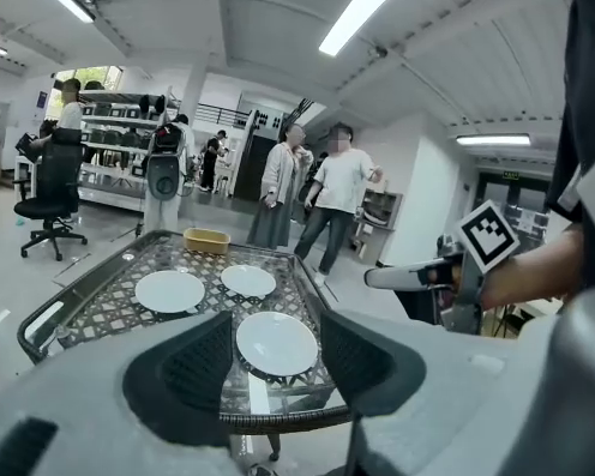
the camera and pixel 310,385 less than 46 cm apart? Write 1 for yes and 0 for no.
1
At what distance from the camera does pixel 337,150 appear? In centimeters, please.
159.6 cm
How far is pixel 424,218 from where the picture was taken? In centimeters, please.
301.2 cm
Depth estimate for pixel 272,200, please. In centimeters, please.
165.8 cm
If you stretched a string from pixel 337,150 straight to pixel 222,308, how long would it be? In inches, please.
65.5 in
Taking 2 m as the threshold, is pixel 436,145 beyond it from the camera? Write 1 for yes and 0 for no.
1
